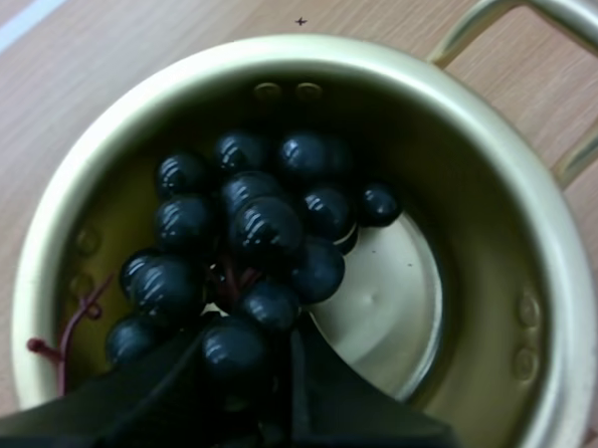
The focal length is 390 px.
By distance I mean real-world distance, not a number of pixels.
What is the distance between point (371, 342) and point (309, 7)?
0.552 ft

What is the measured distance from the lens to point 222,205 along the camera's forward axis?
4.46 inches

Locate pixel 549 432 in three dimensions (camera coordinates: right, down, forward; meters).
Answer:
(0.063, 0.052, 0.097)

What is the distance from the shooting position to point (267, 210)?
100mm

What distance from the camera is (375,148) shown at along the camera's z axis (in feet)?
0.491

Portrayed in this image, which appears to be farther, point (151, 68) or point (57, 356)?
point (151, 68)

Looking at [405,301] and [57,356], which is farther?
[405,301]

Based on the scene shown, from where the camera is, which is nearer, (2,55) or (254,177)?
(254,177)

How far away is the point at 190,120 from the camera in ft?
0.430

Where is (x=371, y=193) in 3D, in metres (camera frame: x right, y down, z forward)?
(0.026, -0.011, 0.139)

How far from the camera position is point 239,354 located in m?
0.090

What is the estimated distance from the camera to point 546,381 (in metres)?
0.100

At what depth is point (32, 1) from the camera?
0.702 feet

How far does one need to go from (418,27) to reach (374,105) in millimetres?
95

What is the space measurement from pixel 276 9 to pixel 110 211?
13.8 centimetres

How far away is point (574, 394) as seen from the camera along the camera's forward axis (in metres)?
0.097

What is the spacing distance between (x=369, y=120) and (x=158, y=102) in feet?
0.229

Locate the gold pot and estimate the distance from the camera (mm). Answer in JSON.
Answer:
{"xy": [540, 310], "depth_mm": 107}
